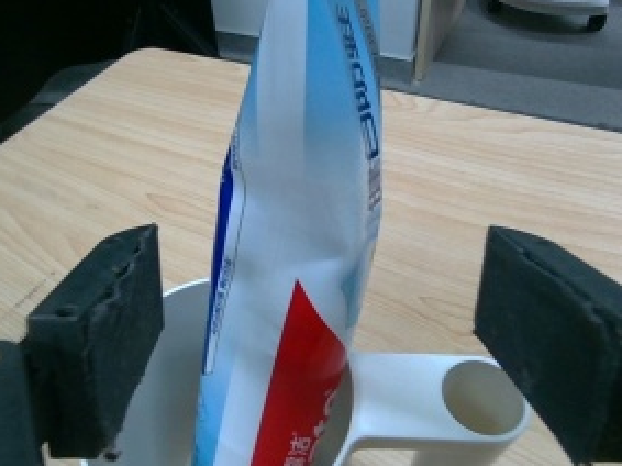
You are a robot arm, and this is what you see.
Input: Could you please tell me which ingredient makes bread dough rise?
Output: Yeast
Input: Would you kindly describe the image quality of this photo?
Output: The photo is evenly lit but somewhat soft and low in resolution.
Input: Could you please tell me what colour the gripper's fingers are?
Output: Black or dark grey
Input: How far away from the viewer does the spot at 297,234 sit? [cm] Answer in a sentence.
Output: The range from the camera to the spot at 297,234 is 8.3 cm.
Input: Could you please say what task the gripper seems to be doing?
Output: Picking up or placing an upright package
